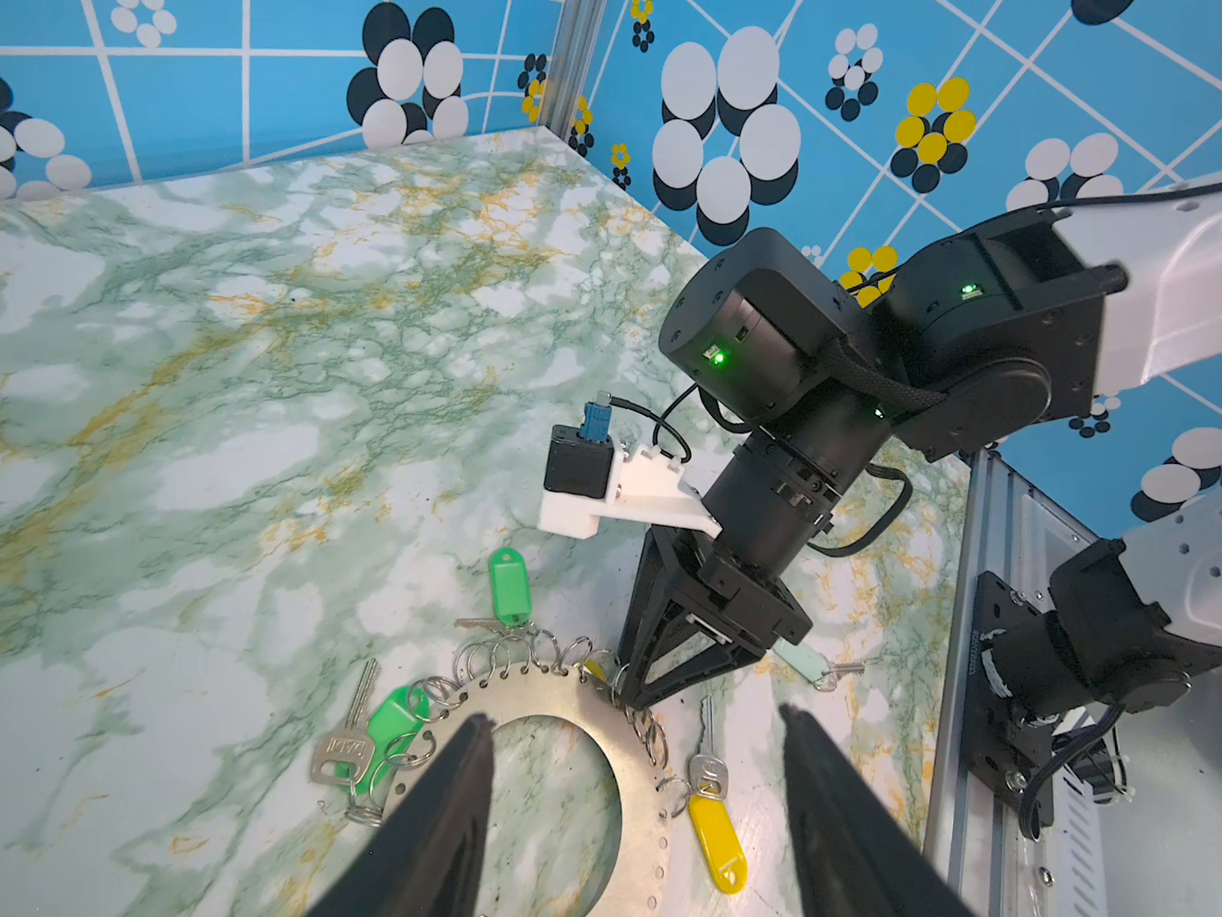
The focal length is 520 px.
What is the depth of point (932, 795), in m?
0.360
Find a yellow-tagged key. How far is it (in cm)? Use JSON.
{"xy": [710, 814], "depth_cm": 29.0}
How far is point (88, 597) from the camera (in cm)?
24.4
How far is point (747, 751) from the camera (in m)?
0.325
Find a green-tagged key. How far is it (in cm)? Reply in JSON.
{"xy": [392, 719], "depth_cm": 26.2}
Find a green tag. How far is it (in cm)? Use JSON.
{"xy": [507, 566], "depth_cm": 32.9}
